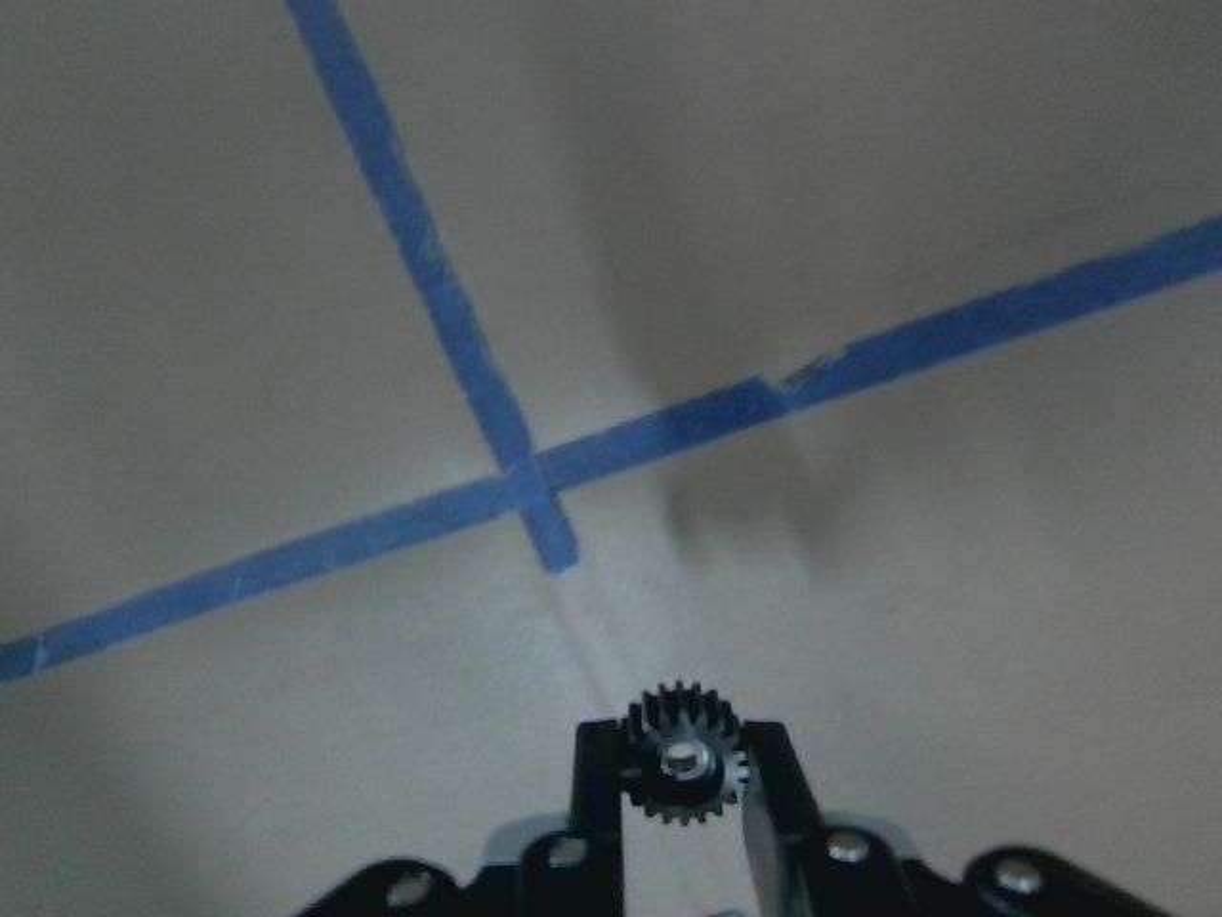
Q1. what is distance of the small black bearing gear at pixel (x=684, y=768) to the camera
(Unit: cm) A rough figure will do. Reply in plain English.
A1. I'd say 15 cm.

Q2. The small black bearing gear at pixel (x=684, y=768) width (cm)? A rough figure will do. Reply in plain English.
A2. I'd estimate 2 cm.

